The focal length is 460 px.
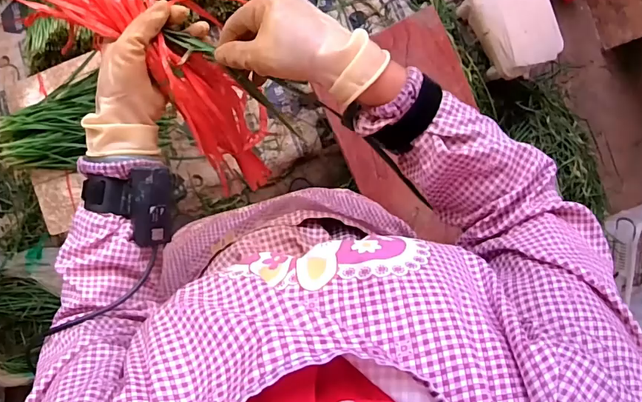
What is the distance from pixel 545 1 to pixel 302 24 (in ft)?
4.121

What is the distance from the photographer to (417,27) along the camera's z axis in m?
1.069

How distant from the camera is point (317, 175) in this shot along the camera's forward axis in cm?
142.8

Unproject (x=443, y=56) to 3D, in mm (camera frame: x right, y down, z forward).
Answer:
(325, -339, 1086)

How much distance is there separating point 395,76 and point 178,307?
23.5 cm

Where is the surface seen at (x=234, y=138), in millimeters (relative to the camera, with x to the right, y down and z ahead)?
(-83, -60, 429)

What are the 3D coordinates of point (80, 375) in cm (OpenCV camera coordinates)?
(-15.4, 12.9, 27.0)

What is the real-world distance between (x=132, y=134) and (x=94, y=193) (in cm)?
6.5

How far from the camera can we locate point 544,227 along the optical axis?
333mm

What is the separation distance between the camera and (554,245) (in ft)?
1.023

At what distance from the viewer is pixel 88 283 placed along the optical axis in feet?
1.176

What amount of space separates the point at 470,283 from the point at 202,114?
277 mm

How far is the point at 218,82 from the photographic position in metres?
0.413

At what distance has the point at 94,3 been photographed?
1.148 feet

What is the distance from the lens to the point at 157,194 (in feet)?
1.189

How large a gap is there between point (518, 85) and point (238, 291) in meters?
1.487

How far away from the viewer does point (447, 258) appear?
1.035 ft
